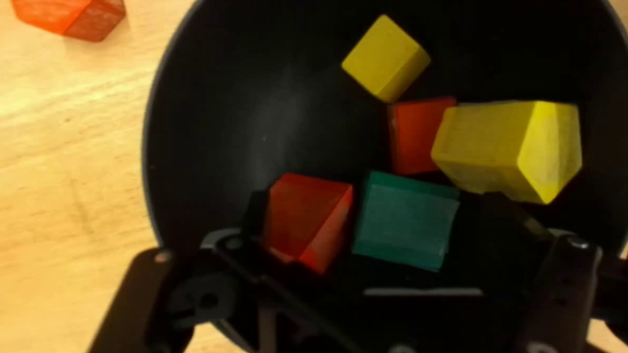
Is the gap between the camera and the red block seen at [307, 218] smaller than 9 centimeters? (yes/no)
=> no
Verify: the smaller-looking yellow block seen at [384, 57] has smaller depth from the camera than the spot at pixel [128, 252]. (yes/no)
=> yes
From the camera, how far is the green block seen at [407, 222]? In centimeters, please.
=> roughly 17.2 centimeters
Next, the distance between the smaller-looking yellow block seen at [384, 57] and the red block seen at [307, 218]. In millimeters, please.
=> roughly 77 millimeters
